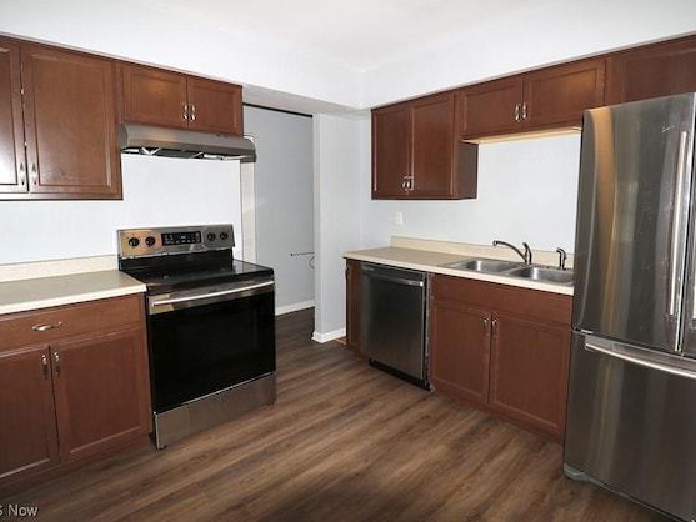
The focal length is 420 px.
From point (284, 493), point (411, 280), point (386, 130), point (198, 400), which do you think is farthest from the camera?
point (386, 130)

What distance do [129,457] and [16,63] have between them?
6.95 ft

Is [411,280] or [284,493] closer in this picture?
[284,493]

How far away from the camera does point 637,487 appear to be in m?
1.85

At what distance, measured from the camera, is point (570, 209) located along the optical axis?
8.97 feet

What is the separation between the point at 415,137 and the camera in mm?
3336

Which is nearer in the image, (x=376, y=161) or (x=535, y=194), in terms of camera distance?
(x=535, y=194)

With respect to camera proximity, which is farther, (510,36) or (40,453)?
(510,36)

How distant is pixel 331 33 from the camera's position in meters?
2.81

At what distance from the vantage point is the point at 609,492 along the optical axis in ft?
6.62

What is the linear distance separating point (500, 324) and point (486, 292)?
205 millimetres

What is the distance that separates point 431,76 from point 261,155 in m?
2.20

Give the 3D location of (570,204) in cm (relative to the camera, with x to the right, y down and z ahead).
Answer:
(147, -38, 273)

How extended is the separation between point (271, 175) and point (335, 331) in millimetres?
1887

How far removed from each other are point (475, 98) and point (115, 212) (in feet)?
8.20

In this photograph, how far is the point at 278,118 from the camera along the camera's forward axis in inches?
187

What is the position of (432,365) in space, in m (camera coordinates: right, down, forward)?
(0.61, 0.75, 3.01)

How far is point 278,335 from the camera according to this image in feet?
14.4

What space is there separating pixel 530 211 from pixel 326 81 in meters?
1.86

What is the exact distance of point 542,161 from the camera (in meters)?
2.85

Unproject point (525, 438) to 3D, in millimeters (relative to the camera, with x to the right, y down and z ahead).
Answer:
(1059, 1061, 2481)

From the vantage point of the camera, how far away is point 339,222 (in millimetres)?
4140

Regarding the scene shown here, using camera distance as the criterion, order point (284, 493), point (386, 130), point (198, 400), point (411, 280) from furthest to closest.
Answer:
1. point (386, 130)
2. point (411, 280)
3. point (198, 400)
4. point (284, 493)
